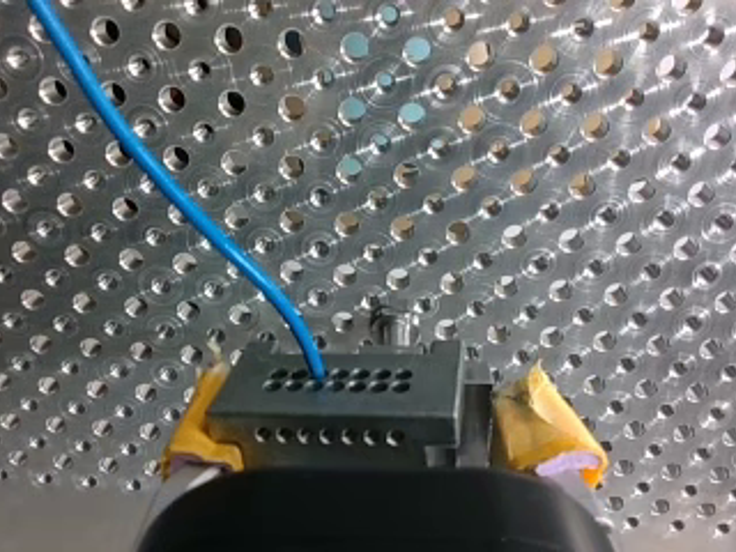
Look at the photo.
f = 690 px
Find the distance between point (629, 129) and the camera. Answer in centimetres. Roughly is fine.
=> Approximately 23 centimetres.
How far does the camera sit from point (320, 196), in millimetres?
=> Approximately 249 millimetres.
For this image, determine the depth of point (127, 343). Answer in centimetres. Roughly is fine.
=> Approximately 28 centimetres.
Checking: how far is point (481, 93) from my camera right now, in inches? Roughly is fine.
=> Approximately 9 inches.
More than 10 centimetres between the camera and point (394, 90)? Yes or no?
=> Yes.
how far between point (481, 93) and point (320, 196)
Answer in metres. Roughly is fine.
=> Approximately 0.07 metres.
